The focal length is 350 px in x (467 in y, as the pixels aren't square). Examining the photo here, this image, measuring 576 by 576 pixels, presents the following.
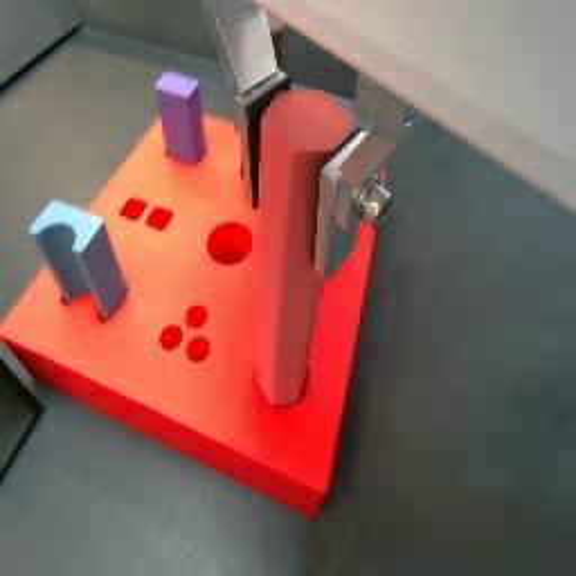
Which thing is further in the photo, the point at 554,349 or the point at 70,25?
the point at 70,25

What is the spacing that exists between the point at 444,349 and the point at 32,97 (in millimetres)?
530

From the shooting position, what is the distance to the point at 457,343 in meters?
0.215

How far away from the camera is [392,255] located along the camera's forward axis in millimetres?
309

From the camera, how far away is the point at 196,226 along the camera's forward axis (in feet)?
0.939

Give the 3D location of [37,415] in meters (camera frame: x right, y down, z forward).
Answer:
(-0.177, 0.069, 0.252)

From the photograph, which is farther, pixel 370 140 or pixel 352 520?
pixel 352 520

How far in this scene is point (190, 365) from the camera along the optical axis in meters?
0.227

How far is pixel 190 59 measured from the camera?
1.697ft

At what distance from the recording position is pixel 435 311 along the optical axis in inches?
9.50

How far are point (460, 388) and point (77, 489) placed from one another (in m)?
0.249

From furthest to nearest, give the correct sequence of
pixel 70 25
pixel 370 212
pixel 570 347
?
pixel 70 25 → pixel 570 347 → pixel 370 212

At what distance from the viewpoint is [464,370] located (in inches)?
7.95

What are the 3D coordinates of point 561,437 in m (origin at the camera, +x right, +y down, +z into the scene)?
(0.122, 0.049, 0.152)

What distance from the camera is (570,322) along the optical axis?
173 millimetres

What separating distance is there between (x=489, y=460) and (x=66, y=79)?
0.572m

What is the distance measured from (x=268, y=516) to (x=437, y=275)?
6.84 inches

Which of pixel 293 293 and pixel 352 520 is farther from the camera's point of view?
pixel 352 520

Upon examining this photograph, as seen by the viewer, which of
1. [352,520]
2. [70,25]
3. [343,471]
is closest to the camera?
[352,520]

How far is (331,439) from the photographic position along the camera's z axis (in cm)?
20.8

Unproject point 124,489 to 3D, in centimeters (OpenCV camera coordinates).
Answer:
(-10.6, 10.3, 23.6)

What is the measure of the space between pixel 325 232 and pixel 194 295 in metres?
0.143

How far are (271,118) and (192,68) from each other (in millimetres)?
436
